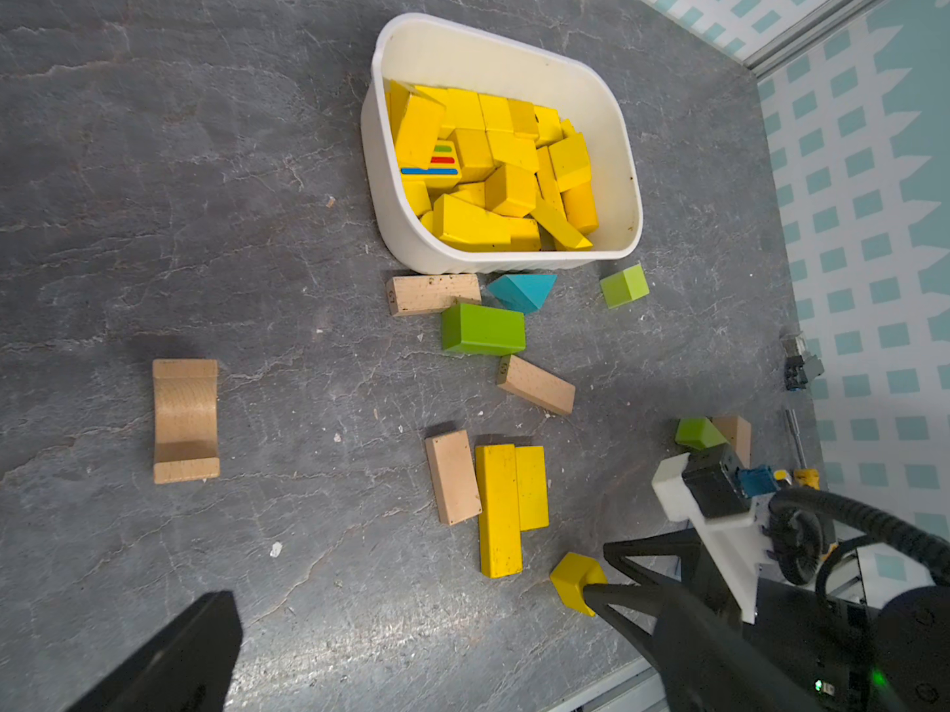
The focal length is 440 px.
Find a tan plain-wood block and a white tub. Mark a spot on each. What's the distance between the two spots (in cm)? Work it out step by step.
Tan plain-wood block: at (523, 378), depth ≈ 35.8 cm
White tub: at (431, 50), depth ≈ 32.0 cm
Gap in the image plane ≈ 23.6 cm
Depth gap = 35.8 - 32.0 = 3.8 cm
Distance = √(gap in the image plane² + depth gap²) = √(23.6² + 3.8²) = 23.9 cm
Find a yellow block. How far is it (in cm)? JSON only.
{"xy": [496, 457], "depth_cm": 33.4}
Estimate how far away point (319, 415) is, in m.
0.287
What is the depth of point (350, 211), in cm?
32.1
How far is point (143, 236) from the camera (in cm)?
25.3
